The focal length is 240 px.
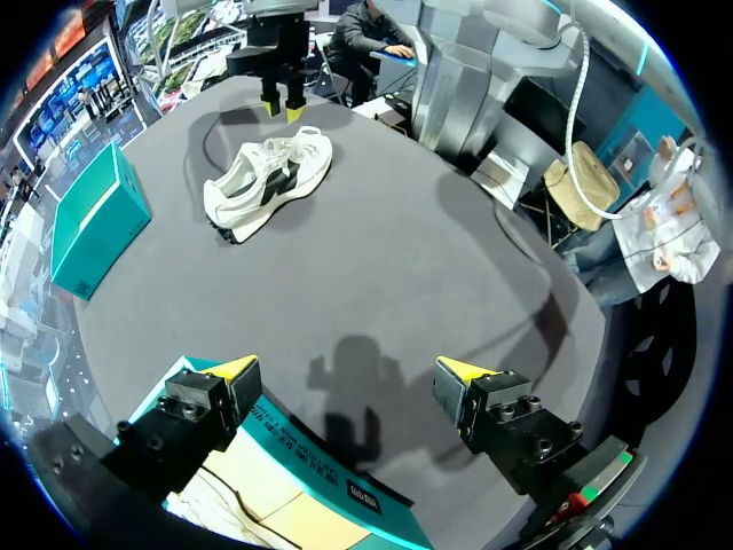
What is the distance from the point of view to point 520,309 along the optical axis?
15.38 inches

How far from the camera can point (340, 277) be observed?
0.390 metres

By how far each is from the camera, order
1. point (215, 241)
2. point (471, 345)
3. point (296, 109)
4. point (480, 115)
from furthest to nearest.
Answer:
point (480, 115)
point (215, 241)
point (471, 345)
point (296, 109)

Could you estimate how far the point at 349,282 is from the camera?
1.275 ft

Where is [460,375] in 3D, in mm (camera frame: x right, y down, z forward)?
(40, 39, 83)

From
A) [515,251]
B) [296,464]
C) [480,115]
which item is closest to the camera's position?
[296,464]

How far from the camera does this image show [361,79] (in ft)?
4.221

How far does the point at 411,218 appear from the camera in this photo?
0.446 m

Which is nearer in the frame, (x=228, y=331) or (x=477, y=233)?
(x=228, y=331)

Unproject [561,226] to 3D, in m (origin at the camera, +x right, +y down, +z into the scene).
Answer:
(1.631, -0.388, 1.414)

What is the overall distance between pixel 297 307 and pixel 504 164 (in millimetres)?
1091

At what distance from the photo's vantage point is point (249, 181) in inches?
15.74

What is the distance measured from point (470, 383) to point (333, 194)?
1.433ft

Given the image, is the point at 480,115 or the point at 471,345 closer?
the point at 471,345

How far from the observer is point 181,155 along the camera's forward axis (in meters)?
0.491

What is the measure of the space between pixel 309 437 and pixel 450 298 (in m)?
0.316

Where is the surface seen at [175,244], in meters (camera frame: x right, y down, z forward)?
(-0.373, -0.061, 0.388)

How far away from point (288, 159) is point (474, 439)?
0.443 m

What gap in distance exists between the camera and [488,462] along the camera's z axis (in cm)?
28.0

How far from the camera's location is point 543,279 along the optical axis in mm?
421

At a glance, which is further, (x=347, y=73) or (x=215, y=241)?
(x=347, y=73)

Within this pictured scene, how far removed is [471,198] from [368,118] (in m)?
0.356

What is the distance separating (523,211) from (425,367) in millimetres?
1719
